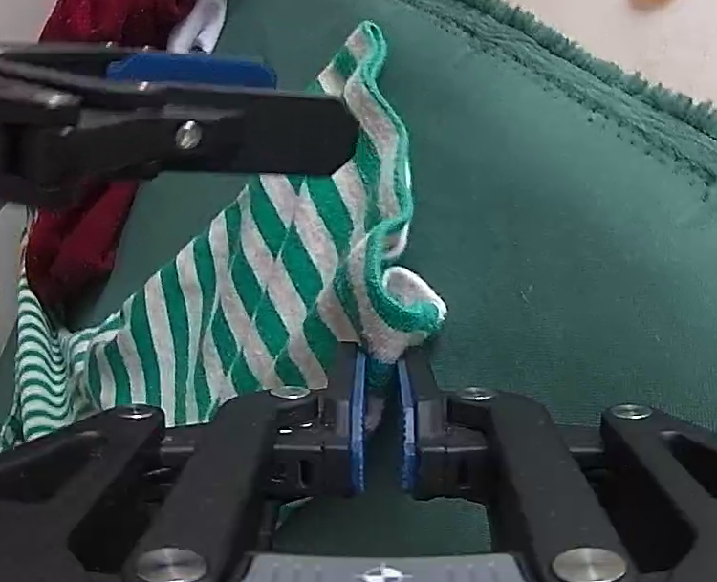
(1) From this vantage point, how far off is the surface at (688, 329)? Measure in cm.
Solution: 13.0 centimetres
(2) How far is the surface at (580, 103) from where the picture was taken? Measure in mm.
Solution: 178 millimetres
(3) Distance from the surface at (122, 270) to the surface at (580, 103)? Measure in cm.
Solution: 33.6 centimetres
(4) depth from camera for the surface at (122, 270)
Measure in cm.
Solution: 43.8 centimetres
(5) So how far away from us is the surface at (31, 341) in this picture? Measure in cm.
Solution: 46.3 centimetres
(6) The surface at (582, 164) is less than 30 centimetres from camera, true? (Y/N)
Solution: Y
